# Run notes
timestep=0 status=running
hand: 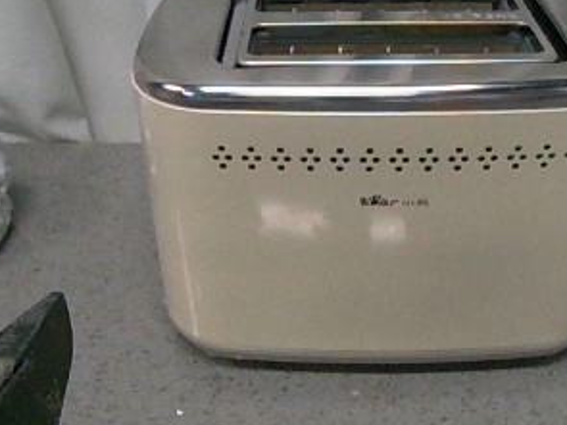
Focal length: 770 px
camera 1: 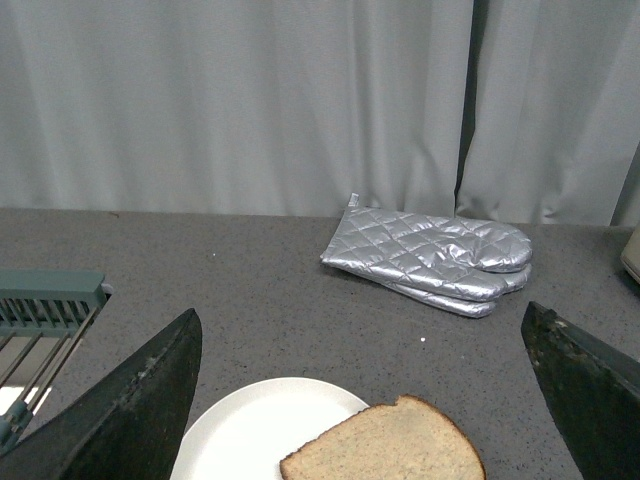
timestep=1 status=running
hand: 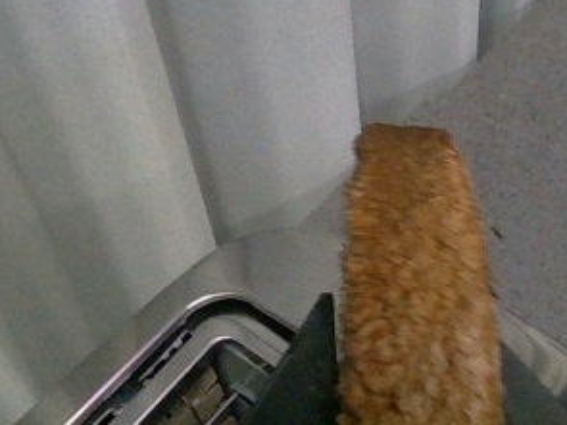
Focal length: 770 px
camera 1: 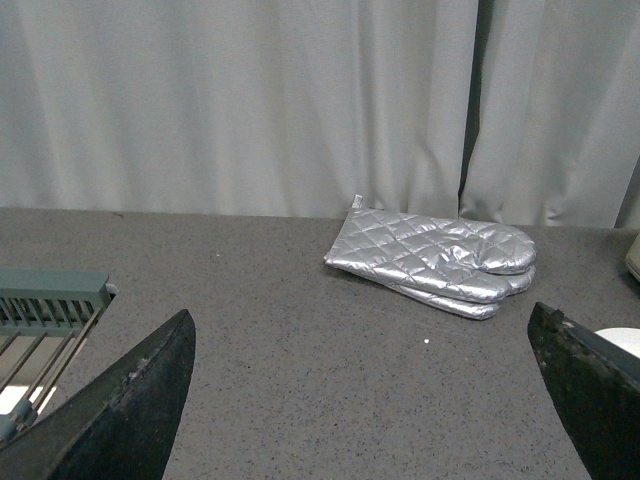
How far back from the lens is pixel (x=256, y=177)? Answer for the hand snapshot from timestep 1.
~19.9 inches
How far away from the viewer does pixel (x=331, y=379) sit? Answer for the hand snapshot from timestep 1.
~3.2 inches
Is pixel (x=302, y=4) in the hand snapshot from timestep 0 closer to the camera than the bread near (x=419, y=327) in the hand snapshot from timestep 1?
no
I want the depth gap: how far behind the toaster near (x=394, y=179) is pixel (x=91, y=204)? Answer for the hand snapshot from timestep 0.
~8.9 inches
